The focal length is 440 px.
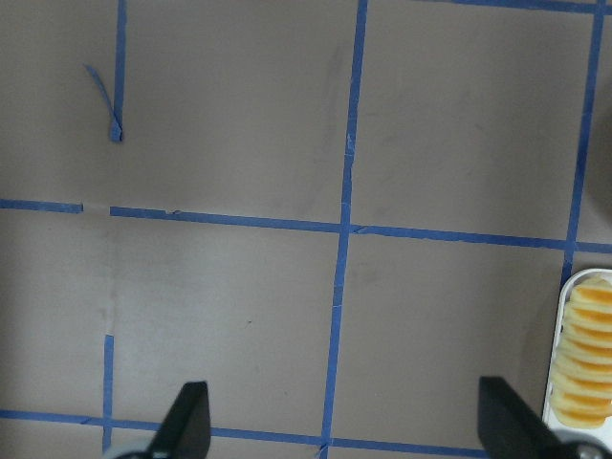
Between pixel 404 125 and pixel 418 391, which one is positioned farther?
pixel 418 391

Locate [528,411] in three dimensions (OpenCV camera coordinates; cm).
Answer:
(6.0, 5.0, 12.1)

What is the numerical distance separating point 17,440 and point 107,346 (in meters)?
0.160

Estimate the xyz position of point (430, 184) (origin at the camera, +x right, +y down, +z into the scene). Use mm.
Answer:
(128, -47, 462)

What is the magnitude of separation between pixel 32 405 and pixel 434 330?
18.00 inches

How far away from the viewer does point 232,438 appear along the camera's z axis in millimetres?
499

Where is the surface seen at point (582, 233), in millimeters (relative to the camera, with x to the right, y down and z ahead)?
(288, 4, 464)

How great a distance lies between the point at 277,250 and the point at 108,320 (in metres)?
0.202

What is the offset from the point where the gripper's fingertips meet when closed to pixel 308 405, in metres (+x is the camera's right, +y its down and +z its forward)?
(-0.011, 0.138, 0.333)

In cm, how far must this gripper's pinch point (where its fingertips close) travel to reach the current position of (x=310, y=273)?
31.6

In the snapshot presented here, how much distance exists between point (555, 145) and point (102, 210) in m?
0.475

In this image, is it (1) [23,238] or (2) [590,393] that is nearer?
(2) [590,393]

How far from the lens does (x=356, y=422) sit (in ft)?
1.620

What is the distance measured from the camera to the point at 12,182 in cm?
47.0

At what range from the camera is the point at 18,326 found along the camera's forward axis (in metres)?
0.489

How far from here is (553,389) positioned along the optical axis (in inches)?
18.28

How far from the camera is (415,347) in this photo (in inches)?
19.00

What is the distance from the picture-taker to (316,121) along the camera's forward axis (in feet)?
1.503

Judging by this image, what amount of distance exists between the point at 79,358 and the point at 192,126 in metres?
0.284

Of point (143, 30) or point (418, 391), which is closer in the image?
point (143, 30)

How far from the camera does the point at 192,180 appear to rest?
0.467 m

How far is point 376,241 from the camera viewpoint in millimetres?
471

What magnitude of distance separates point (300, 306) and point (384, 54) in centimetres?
27.6

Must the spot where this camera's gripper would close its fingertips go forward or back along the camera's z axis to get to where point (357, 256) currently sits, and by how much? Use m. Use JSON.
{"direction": "forward", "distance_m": 0.313}

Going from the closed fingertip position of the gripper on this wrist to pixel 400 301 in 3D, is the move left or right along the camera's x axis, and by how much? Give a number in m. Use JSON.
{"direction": "right", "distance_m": 0.087}
